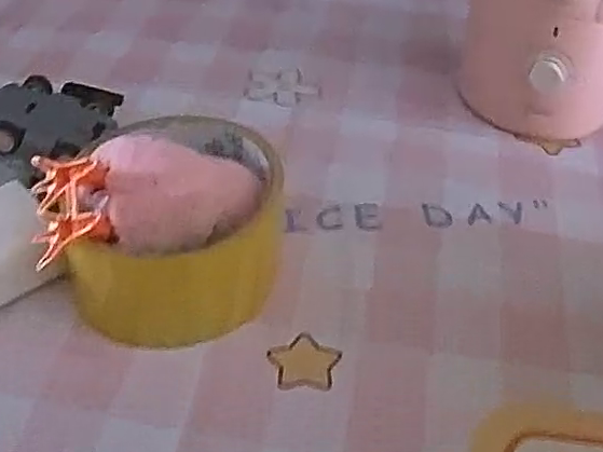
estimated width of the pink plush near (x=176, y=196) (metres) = 0.05
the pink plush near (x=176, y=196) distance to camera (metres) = 0.26
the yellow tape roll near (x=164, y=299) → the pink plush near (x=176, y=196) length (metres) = 0.04
